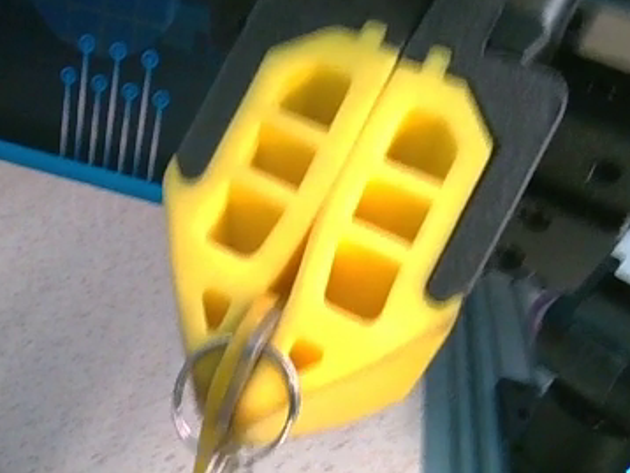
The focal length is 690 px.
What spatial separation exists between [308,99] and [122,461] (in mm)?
325

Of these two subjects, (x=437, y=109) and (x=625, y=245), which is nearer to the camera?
(x=437, y=109)

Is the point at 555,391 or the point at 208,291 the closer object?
the point at 208,291

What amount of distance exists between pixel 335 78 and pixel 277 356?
0.046m

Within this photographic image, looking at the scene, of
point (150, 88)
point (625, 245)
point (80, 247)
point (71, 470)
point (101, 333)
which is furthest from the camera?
point (150, 88)

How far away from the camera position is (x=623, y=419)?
0.389m

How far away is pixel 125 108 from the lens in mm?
748

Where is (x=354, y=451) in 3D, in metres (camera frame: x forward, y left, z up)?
(0.444, -0.025, -0.140)

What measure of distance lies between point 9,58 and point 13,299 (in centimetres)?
37.0

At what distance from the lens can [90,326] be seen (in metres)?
0.492

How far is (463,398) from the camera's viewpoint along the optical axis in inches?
20.91

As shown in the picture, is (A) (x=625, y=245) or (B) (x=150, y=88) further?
(B) (x=150, y=88)

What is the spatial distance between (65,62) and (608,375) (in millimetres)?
617

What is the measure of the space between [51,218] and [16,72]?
22.8 centimetres

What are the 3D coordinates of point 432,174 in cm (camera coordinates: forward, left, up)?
(11.4, -1.8, 1.0)

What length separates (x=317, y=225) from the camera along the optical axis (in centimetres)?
10.6

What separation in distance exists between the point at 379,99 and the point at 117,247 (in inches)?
21.00

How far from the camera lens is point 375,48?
0.377 feet

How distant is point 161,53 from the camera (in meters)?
0.720

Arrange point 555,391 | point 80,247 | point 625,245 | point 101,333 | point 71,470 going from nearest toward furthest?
point 71,470
point 625,245
point 555,391
point 101,333
point 80,247

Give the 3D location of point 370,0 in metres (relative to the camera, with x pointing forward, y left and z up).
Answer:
(0.122, -0.009, 0.040)

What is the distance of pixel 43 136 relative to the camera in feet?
2.549

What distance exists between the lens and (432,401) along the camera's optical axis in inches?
20.39
